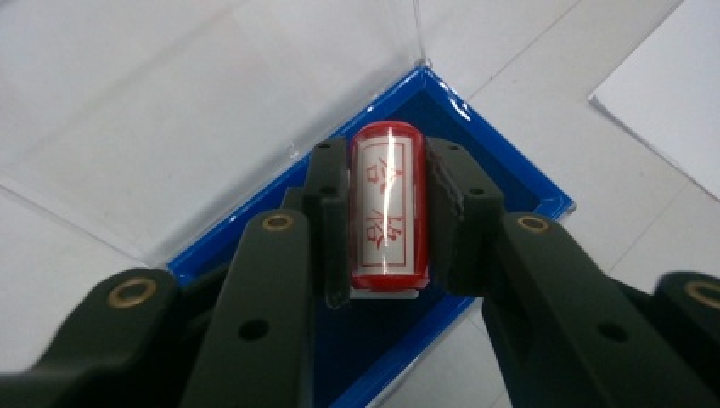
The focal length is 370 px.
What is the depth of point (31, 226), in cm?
15.4
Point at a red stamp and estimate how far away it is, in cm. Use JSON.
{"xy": [388, 208], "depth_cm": 10.1}
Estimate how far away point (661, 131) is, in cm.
16.2
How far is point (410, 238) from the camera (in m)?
0.100
